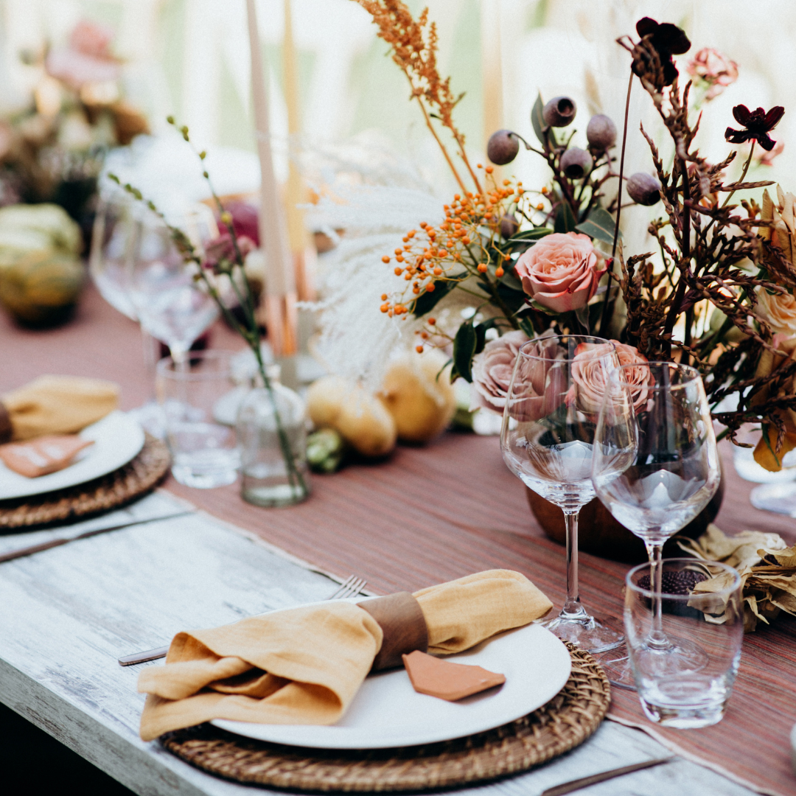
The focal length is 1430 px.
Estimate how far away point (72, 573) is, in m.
1.17
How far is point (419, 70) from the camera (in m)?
1.13
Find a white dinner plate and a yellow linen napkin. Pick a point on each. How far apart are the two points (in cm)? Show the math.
White dinner plate: at (426, 713), depth ≈ 91.3 cm
Yellow linen napkin: at (317, 656), depth ≈ 92.4 cm
Offset across the image ≈ 7.8 cm
Depth offset = 92.4 - 91.3 = 1.1 cm
Straight-line distance = sqrt(offset across the image^2 + depth offset^2) = sqrt(7.8^2 + 1.1^2) = 7.9 cm
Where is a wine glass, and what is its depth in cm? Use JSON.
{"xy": [654, 479], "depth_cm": 94.8}
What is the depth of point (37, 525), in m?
1.25
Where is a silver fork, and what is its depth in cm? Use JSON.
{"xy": [338, 594], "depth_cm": 111.0}
